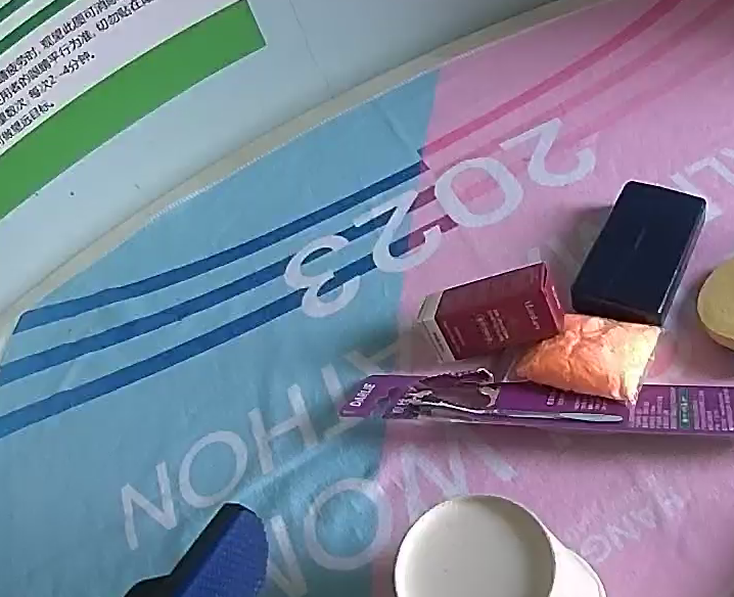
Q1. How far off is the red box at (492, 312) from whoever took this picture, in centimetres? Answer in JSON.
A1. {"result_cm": 30.1}

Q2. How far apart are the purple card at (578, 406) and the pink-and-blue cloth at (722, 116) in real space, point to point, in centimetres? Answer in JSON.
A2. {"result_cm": 25.7}

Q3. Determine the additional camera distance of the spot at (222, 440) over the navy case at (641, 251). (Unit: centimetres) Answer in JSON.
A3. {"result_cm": 5.3}

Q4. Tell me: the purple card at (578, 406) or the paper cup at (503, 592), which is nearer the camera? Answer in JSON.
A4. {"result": "paper cup"}

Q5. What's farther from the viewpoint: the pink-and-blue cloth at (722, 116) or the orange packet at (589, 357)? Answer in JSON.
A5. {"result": "pink-and-blue cloth"}

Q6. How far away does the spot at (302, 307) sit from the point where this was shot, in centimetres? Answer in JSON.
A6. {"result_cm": 40.5}

